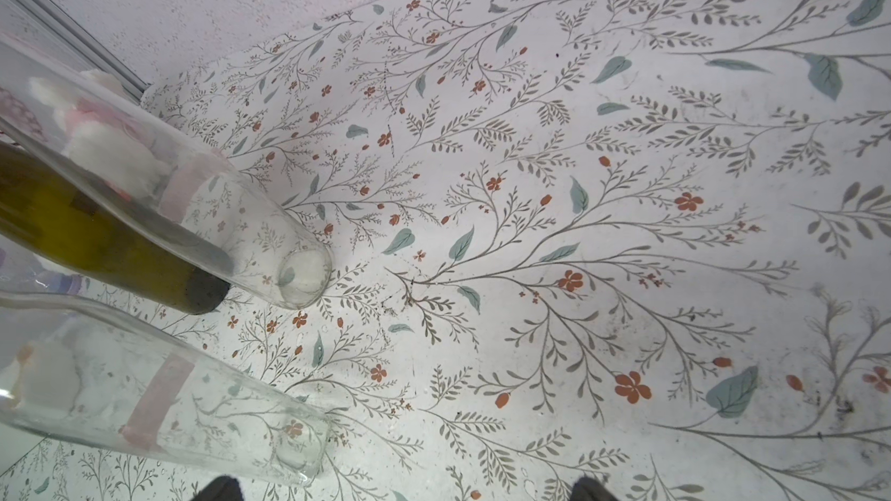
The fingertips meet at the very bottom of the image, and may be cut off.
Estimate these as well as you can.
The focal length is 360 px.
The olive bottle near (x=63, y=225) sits 0.36 meters from the gripper's fingertips.
